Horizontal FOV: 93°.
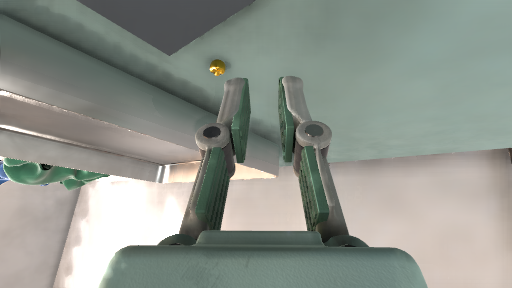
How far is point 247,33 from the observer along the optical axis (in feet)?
0.509

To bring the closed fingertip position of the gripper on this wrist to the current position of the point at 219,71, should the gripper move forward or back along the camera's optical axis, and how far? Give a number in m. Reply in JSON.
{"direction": "forward", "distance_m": 0.051}

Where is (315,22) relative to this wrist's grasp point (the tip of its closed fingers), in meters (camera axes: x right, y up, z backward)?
(0.031, 0.053, -0.007)

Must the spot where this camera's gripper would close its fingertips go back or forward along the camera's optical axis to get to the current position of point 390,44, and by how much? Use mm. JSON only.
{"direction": "forward", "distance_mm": 20}

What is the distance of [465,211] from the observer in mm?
354

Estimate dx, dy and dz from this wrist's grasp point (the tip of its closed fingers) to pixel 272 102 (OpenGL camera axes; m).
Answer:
(0.012, 0.023, -0.110)

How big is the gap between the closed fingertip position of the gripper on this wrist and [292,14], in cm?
5.7

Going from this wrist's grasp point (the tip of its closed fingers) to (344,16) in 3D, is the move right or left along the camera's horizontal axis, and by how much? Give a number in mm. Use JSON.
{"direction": "right", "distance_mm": 46}

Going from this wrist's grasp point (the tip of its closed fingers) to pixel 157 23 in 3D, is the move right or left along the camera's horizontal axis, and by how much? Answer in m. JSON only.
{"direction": "left", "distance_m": 0.057}

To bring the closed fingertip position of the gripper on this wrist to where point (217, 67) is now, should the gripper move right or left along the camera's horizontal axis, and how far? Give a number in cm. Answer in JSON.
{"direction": "left", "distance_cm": 3.3}

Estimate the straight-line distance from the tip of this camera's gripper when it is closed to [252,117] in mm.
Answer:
151

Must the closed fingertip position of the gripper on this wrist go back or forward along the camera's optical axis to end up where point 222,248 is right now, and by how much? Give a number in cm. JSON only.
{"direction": "back", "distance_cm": 7.8}

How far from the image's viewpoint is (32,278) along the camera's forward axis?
1.286 metres

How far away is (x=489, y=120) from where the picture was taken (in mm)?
246

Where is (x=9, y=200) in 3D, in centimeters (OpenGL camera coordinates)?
(-127.8, -29.3, -125.7)

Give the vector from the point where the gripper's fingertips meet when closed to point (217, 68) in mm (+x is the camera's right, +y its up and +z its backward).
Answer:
(-33, 38, -46)

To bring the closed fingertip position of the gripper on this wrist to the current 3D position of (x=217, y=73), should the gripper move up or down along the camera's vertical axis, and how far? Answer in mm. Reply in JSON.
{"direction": "up", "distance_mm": 36}
